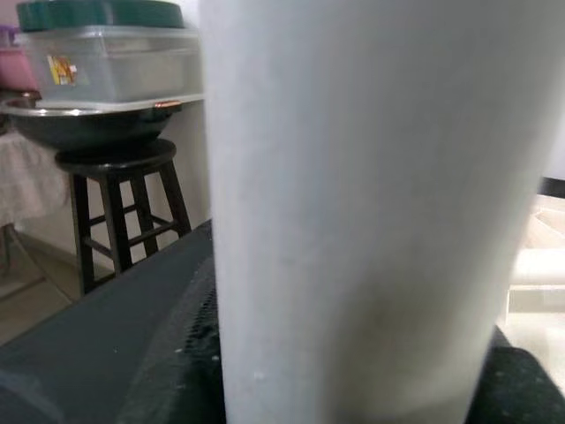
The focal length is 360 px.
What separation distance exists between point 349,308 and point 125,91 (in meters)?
0.784

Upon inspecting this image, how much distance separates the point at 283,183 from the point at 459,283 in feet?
0.097

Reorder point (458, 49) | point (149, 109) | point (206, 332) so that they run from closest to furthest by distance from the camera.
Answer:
point (458, 49) → point (206, 332) → point (149, 109)

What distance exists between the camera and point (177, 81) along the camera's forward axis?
2.651 ft

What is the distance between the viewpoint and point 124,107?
72.3 centimetres

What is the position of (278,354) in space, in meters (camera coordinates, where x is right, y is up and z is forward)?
(-0.001, -0.024, 0.058)

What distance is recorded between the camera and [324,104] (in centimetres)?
4.1

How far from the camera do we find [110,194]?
2.697ft

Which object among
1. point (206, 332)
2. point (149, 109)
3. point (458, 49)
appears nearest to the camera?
point (458, 49)

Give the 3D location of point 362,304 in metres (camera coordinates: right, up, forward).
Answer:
(0.011, -0.014, 0.051)

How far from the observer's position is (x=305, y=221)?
0.047m

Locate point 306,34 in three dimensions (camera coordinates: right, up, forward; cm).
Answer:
(0.2, 2.0, 4.0)

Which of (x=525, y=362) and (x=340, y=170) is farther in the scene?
(x=525, y=362)

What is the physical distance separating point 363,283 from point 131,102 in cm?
79.4

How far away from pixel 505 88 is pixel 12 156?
3.728 feet

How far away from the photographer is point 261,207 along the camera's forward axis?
1.91 inches

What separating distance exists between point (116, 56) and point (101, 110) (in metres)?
0.116

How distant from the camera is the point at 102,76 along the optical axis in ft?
2.196

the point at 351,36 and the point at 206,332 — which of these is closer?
the point at 351,36

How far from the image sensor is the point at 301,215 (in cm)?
4.7

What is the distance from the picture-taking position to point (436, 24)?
38 mm

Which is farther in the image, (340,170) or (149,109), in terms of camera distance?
(149,109)

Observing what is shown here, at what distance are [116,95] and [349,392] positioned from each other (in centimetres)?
77.1
